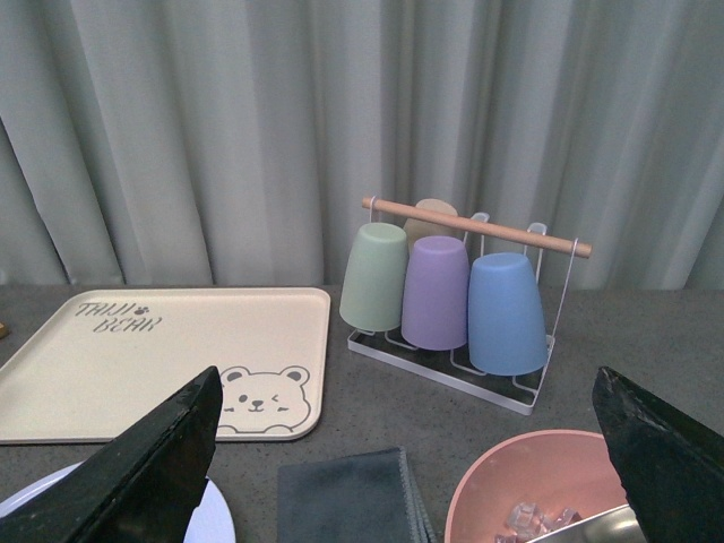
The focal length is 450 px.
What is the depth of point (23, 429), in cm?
46.5
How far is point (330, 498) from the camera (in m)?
0.380
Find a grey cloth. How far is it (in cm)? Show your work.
Pixel: (360, 498)
Edges: (278, 494), (419, 494)
Size in the image = 419 - 278 = 141 px
Real size ≈ 12.0 cm
Distance from the camera = focal length * real size / size in the image = 450 * 12.0 / 141 = 38.3 cm
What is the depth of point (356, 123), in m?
0.599
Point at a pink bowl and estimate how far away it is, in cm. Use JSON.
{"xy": [551, 468], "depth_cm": 33.9}
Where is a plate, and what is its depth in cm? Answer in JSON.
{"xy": [209, 525], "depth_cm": 34.7}
